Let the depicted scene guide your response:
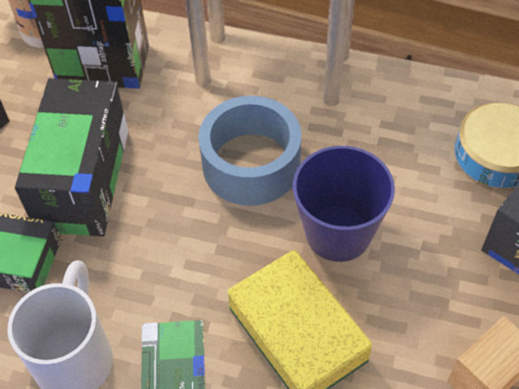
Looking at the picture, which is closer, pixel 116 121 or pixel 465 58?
pixel 116 121

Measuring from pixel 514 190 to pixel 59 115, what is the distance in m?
0.415

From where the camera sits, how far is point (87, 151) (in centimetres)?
74.0

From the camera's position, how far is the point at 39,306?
0.677 meters

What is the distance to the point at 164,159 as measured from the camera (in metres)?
0.828

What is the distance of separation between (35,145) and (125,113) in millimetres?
138

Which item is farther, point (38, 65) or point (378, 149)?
point (38, 65)

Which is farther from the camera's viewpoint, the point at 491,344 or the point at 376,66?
the point at 376,66

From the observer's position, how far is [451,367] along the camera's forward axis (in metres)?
0.700

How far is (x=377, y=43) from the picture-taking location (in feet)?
5.682

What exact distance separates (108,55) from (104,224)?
18.3 centimetres

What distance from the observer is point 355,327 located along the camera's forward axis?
0.684m

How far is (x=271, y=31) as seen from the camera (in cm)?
182.0

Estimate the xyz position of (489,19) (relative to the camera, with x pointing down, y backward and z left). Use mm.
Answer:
(-388, -1832, -511)

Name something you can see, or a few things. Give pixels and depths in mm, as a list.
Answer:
- cup [342,200]: 781 mm
- sponge [298,325]: 686 mm

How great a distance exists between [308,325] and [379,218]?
0.107 meters

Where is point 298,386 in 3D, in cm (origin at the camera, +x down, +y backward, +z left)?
(15.4, -65.8, -3.1)

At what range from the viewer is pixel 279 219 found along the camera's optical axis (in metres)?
0.785
